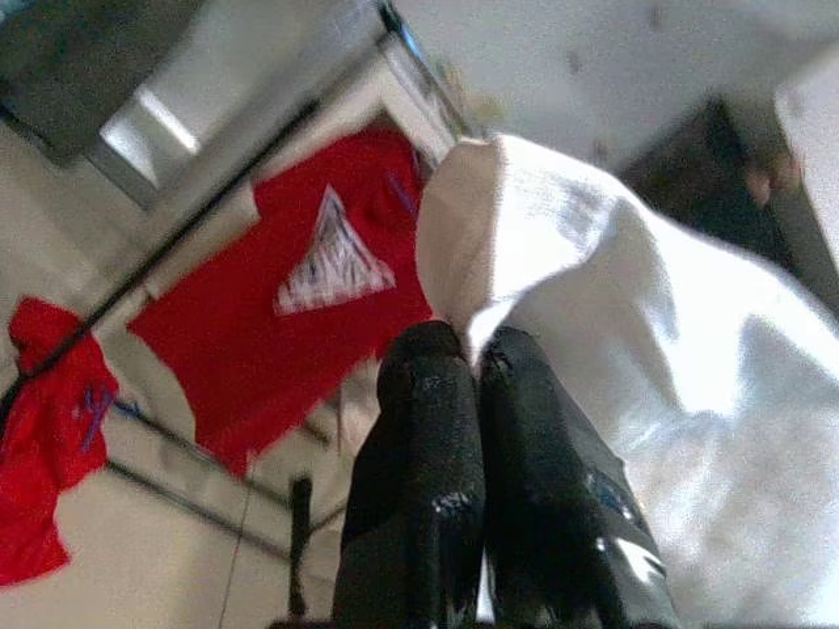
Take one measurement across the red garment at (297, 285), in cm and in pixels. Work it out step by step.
Actual span: about 28.7 cm
Endpoints: (250, 230), (360, 359)
Apparent span = sqrt((360 - 250)^2 + (359 - 230)^2) = 170 px
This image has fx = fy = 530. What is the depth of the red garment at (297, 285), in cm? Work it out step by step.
Depth = focal length * actual span / apparent span = 530 * 28.7 / 170 = 89.5 cm
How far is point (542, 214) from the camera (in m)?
0.09
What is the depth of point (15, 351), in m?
0.88
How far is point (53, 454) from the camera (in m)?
0.80
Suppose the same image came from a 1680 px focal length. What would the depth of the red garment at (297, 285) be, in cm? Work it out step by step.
Depth = focal length * actual span / apparent span = 1680 * 28.7 / 170 = 283.6 cm
